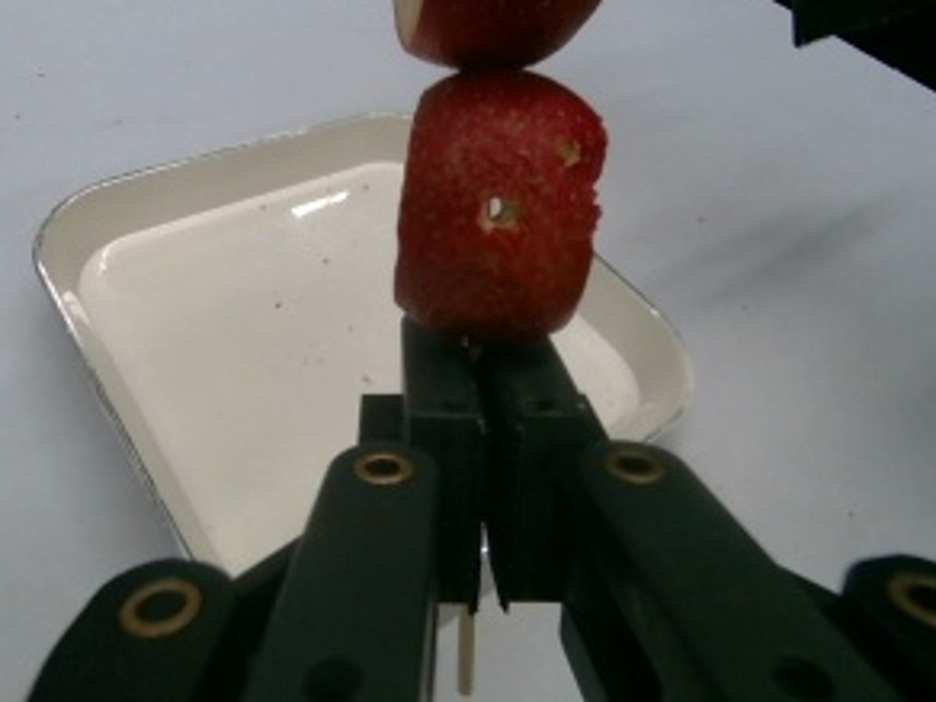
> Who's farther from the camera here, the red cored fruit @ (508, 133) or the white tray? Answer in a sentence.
Comparing how far the red cored fruit @ (508, 133) and the white tray are from the camera, the farther is the white tray.
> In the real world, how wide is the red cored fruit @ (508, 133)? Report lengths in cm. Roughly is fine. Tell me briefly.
The red cored fruit @ (508, 133) measures 2 cm across.
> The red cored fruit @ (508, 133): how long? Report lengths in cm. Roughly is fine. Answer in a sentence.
Measured along its longest side, the red cored fruit @ (508, 133) is about 3 cm.
